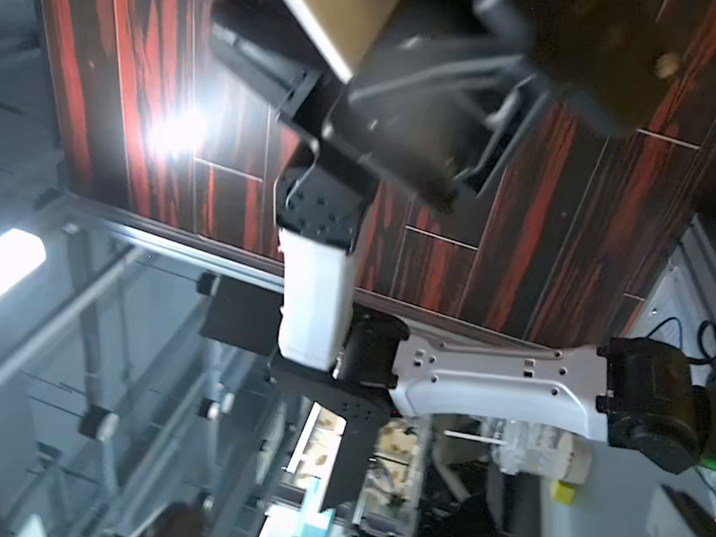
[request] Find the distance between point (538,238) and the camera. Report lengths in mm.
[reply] Roughly 747 mm.
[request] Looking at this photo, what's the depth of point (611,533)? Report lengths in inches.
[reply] Roughly 27.2 in.
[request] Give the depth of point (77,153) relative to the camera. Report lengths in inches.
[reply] Roughly 36.0 in.
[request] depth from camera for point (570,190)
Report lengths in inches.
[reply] Roughly 27.3 in.
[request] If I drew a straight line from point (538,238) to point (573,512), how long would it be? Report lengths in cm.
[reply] Roughly 40.9 cm.
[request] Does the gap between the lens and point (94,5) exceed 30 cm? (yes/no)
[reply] Yes.
